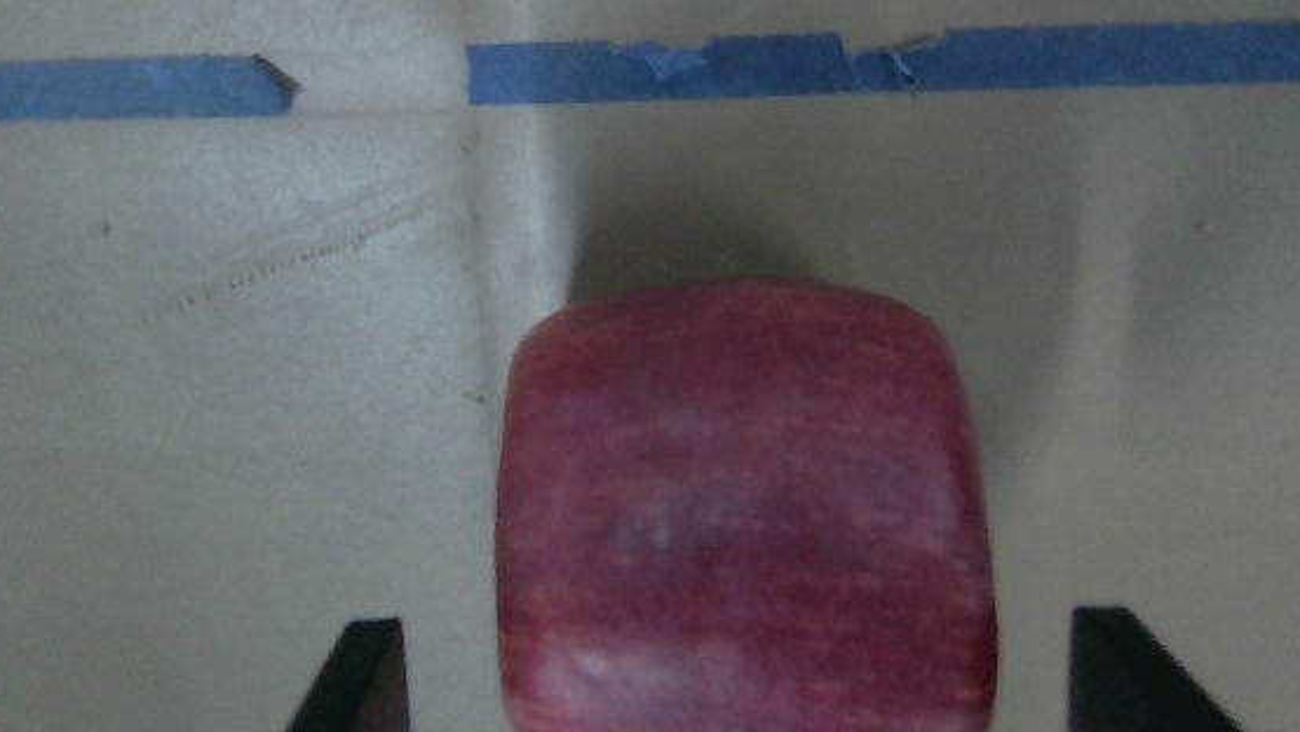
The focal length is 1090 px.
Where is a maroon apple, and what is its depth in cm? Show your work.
Location: (747, 590)
Edges: (498, 544), (986, 544)
Size in the image = 986 - 498 = 488 px
Actual size ≈ 6.1 cm
Distance from the camera = focal length × actual size / size in the image = 1090 × 6.1 / 488 = 13.6 cm
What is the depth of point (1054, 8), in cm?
16.6
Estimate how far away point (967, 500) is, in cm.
13.8
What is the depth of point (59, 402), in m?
0.20
